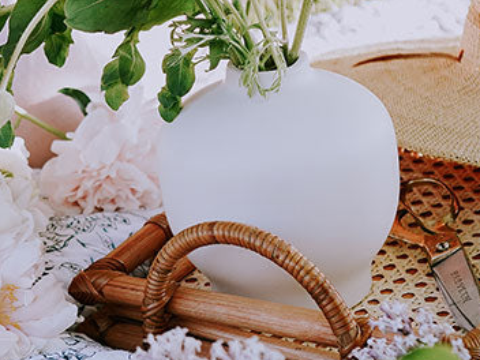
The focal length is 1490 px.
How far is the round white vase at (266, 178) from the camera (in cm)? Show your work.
Edges: (300, 59), (300, 306)
Physical size ≈ 19.1 cm
Size in the image = 306 - 59 = 247 px
Distance = focal length · physical size / size in the image = 1490 · 19.1 / 247 = 115.2 cm
